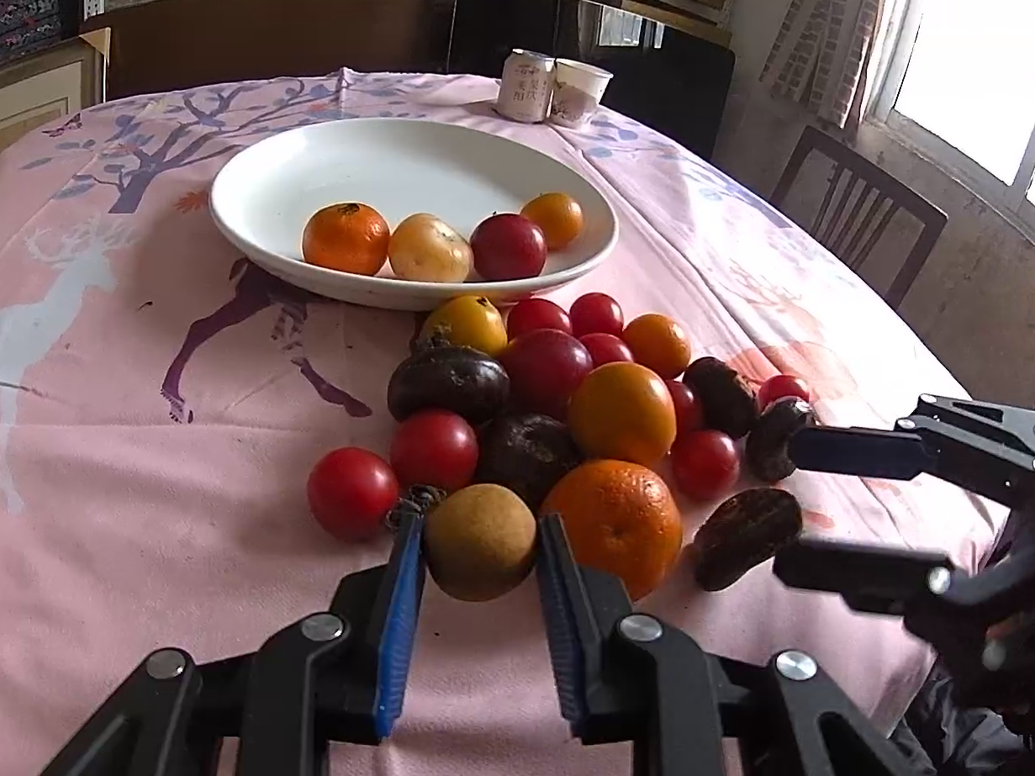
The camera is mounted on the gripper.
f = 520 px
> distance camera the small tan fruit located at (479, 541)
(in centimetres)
I'd estimate 11.0 cm.
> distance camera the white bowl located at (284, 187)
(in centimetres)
I'd estimate 31.7 cm.
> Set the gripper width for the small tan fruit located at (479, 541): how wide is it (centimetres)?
About 2.5 cm, judging by the image.
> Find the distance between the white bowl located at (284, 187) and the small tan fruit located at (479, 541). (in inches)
It comes to 12.0 in.
